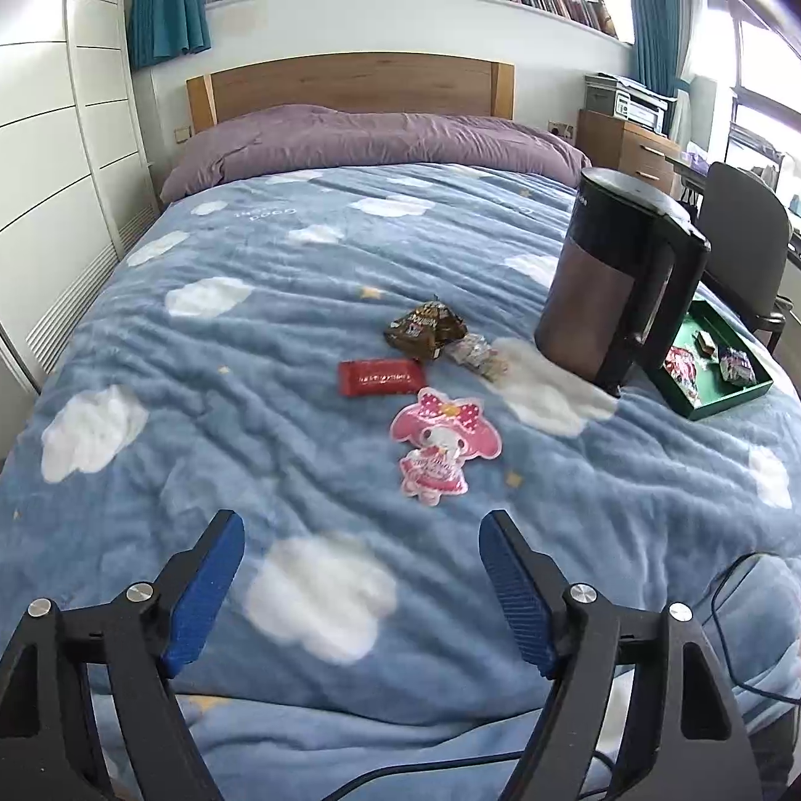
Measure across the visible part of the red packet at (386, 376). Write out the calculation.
True span ~ 8.9 cm
Edge pixels: (338, 379), (425, 374)
Apparent span = sqrt((425 - 338)**2 + (379 - 374)**2) = 87 px
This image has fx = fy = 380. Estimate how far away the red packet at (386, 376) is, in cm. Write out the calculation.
Depth = focal length * true span / apparent span = 380 * 8.9 / 87 = 38.9 cm
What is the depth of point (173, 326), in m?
0.482
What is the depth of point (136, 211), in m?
1.271
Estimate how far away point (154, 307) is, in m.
0.527
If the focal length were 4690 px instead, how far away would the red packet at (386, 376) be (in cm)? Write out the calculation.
Depth = focal length * true span / apparent span = 4690 * 8.9 / 87 = 479.8 cm
